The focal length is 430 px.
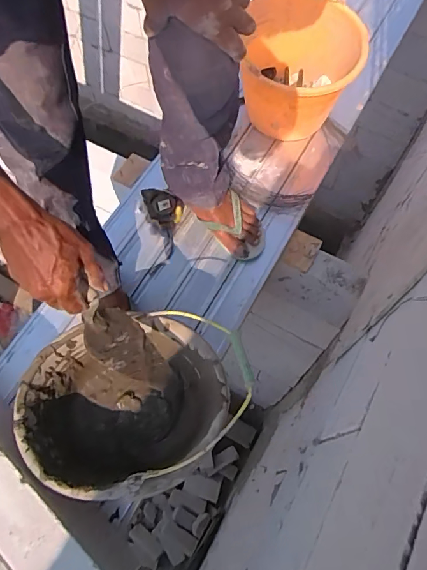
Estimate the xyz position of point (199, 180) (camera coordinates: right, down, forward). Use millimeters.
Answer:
(-26, -200, 819)

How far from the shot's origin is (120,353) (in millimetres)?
557

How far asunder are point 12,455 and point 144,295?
389mm

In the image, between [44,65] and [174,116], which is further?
[174,116]

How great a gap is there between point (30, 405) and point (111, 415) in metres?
0.145

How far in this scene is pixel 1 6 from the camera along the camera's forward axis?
452 millimetres

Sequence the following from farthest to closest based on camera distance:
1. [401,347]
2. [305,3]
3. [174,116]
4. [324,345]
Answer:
[324,345], [305,3], [174,116], [401,347]

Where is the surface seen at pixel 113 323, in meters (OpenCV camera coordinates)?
(-0.132, 0.052, 0.572)

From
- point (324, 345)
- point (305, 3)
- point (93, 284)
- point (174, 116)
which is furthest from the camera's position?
point (324, 345)

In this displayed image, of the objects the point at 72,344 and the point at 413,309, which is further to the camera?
the point at 72,344

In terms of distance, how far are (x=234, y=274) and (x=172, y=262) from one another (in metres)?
0.136

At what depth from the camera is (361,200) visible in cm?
265.9

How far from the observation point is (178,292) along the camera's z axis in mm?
902

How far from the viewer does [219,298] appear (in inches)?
35.27

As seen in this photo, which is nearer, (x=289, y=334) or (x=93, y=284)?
(x=93, y=284)

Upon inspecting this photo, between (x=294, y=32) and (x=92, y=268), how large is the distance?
2.586 ft

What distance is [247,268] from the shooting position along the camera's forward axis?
0.919 meters

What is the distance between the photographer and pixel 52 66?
0.496 metres

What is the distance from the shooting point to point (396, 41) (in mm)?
1178

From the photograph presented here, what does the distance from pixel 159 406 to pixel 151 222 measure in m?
0.416

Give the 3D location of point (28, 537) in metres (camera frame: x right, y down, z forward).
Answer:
(-0.237, 0.324, 0.557)

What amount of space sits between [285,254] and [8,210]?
64.5 centimetres

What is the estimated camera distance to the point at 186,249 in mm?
942
